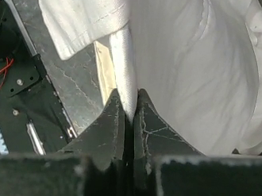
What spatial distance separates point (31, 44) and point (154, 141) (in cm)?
52.9

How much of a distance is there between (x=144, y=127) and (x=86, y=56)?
460 mm

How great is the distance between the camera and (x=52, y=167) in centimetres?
3.5

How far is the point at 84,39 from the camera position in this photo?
13.4cm

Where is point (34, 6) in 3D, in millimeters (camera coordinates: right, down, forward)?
(-188, -179, 589)

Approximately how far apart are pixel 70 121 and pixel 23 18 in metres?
0.230

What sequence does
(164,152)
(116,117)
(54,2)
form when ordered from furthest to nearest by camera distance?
1. (54,2)
2. (116,117)
3. (164,152)

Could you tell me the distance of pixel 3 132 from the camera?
0.533 metres

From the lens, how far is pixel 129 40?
0.358 feet

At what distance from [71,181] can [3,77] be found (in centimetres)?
56.4

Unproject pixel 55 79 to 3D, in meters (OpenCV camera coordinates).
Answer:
(-0.132, -0.032, 0.543)

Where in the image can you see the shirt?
(183, 15)

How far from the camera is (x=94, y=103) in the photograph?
0.519 m

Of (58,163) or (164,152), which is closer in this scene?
(58,163)

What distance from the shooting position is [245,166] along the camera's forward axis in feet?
0.114

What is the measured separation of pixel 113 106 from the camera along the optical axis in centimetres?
11.7

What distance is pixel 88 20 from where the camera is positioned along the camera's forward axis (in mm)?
120

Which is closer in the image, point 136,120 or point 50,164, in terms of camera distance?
point 50,164
